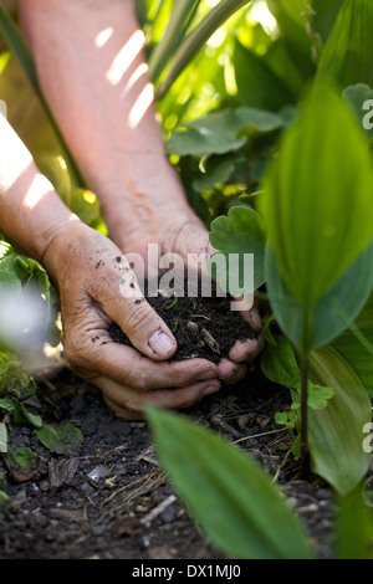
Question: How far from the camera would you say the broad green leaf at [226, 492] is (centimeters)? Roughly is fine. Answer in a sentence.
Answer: From the lens, the broad green leaf at [226, 492] is about 48 cm away.

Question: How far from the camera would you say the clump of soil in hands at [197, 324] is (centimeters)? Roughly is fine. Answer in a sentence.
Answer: From the lens, the clump of soil in hands at [197, 324] is about 70 cm away.

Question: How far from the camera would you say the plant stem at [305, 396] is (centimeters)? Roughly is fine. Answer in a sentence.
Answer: From the lens, the plant stem at [305, 396] is about 55 cm away.

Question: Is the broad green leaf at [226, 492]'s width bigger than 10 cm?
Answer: No.

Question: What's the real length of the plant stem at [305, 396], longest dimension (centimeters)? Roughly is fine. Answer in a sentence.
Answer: The physical length of the plant stem at [305, 396] comes to roughly 11 cm.

